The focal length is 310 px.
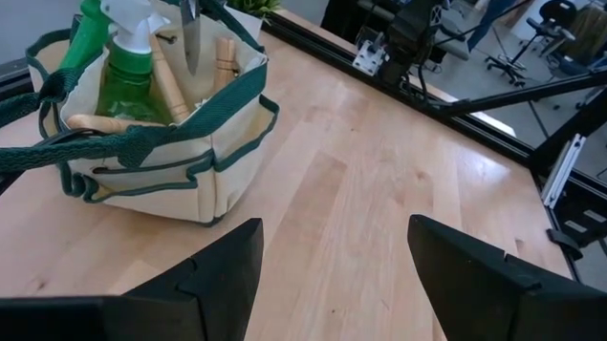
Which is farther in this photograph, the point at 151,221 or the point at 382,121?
the point at 382,121

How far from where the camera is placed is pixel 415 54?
604 millimetres

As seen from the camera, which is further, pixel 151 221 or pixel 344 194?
pixel 344 194

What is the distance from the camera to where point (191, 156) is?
0.207m

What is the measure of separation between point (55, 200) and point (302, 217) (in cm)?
23.1

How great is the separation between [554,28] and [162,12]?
5203 millimetres

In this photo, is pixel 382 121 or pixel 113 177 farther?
pixel 382 121

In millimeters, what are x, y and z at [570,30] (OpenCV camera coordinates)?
(3255, -1715, 3738)

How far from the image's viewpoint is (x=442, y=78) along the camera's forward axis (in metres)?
3.275

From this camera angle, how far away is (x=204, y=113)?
0.196 m

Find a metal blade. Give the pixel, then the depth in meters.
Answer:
(191, 36), 0.281 meters

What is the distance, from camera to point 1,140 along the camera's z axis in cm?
28.6

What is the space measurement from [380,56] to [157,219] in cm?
61.8

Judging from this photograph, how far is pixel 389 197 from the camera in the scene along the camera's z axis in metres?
0.426

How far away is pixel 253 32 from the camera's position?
535 millimetres

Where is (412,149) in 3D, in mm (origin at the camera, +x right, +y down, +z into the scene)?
(189, -36, 535)

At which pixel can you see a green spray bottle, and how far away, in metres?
(126, 69), 0.247 metres

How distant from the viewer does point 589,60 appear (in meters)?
3.645

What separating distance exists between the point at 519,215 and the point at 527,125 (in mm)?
3471
